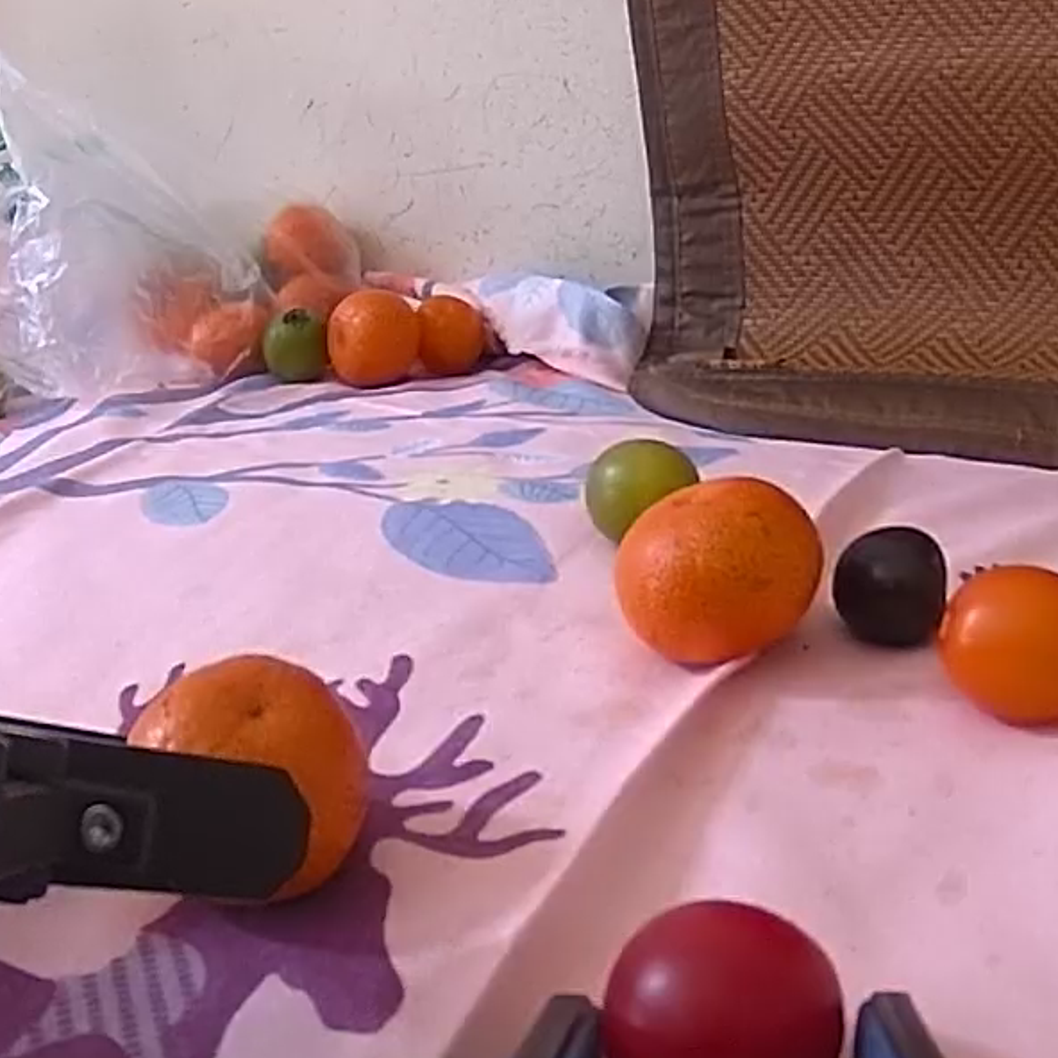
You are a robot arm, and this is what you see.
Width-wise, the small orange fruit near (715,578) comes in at 4 centimetres.
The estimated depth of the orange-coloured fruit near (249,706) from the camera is 19 centimetres.
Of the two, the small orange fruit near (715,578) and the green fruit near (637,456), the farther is the green fruit.
